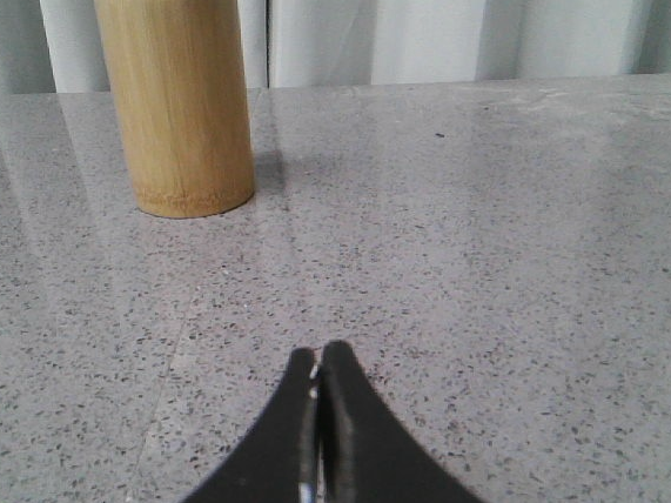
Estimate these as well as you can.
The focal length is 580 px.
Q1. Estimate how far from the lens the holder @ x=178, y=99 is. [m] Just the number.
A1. 0.316

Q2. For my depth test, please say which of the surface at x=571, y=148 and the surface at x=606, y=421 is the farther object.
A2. surface at x=571, y=148

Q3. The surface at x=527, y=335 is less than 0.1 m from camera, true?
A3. no

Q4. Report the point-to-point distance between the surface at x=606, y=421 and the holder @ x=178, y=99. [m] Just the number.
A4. 0.255

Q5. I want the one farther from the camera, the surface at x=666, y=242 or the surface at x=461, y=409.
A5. surface at x=666, y=242

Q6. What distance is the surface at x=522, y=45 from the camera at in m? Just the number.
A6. 0.688

